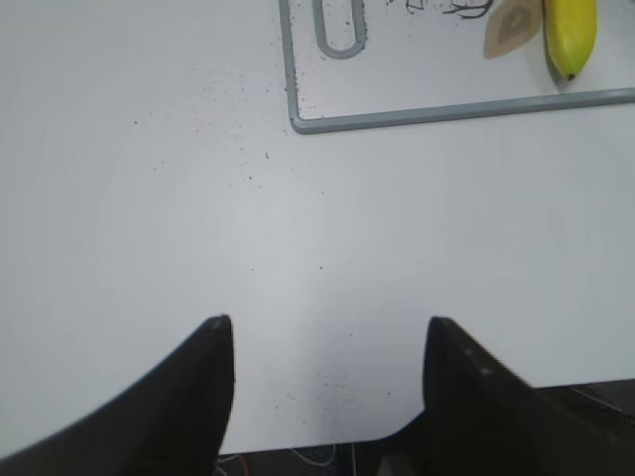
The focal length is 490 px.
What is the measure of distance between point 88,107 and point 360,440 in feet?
1.07

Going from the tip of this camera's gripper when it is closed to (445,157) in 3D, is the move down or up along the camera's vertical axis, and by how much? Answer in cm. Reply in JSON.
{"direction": "up", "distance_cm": 8.3}

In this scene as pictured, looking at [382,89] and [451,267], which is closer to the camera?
[451,267]

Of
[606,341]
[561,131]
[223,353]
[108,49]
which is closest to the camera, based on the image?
[223,353]

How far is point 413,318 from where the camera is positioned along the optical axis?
0.35 metres

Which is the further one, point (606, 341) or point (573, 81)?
point (573, 81)

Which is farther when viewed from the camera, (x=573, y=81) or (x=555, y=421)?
(x=573, y=81)

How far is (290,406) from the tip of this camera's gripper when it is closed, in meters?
0.24

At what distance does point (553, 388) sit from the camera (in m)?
0.34

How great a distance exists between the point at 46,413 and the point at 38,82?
0.26 meters

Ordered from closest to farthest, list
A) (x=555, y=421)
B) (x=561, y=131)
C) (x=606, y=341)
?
(x=555, y=421), (x=606, y=341), (x=561, y=131)

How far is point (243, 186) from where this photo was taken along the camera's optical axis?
374mm

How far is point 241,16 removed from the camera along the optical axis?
40.6cm

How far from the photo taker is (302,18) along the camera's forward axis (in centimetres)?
39.8

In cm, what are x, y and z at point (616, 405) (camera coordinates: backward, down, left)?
(-33.2, 12.3, -20.0)

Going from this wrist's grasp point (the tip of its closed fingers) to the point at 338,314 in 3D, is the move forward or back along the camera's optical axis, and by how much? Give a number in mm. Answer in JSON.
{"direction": "forward", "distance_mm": 229}

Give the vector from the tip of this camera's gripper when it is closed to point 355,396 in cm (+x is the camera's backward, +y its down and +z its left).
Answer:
(-21.7, 8.6, -2.2)

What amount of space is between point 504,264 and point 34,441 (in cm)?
35.5

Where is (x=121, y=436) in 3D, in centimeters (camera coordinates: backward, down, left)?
(-6.9, 3.0, 2.8)

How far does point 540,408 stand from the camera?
0.08m

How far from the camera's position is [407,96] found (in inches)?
14.94

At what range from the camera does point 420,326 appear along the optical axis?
0.34 m

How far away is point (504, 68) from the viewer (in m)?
0.38

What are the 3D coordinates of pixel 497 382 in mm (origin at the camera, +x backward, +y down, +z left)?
(-88, 28, -32)

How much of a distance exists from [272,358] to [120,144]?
0.20 m

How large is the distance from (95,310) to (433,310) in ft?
0.80
